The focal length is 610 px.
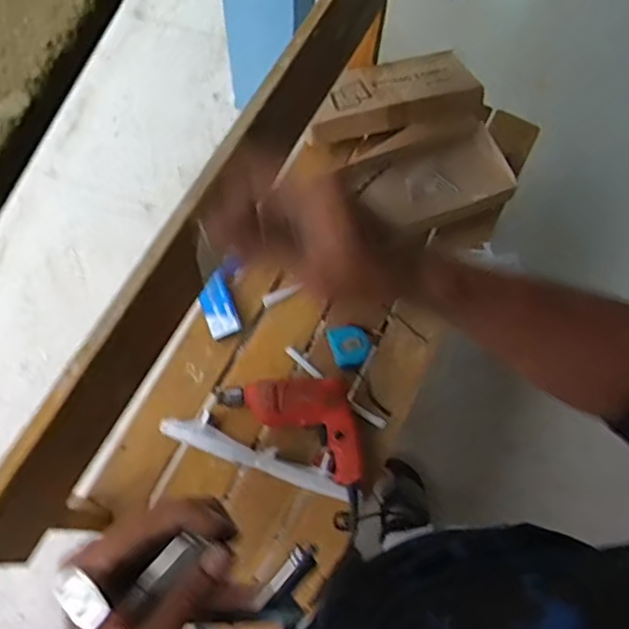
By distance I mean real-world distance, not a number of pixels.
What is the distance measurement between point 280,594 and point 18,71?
201.0cm

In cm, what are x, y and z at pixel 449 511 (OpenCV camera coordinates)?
(32.2, 47.1, 144.8)

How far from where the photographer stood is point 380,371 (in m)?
1.04

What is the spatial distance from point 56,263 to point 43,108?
1.909 ft

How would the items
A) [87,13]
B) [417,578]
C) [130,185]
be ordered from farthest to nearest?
[87,13]
[130,185]
[417,578]

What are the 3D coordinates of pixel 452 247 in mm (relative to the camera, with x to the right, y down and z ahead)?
(271, -131, 1182)

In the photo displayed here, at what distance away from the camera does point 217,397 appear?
98.3cm

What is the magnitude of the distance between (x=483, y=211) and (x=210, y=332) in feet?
1.83

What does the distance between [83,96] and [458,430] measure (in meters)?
1.37

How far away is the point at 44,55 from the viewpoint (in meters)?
1.98

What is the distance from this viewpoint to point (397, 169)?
1.12 metres

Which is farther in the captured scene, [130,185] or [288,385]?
[130,185]

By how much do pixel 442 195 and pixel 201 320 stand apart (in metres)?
0.51

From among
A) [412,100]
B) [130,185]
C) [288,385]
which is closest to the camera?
[288,385]

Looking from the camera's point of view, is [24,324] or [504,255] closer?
[504,255]

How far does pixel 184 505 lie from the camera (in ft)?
1.11

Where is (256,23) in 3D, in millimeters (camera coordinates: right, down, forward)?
(-132, -667, 1388)

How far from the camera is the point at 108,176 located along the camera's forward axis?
1.63m

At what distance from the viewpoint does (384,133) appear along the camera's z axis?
114.2 centimetres

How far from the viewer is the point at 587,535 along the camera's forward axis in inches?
53.14

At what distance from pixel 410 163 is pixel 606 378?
0.79m

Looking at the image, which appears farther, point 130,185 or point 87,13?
point 87,13

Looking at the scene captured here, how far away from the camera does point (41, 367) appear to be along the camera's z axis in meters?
1.46
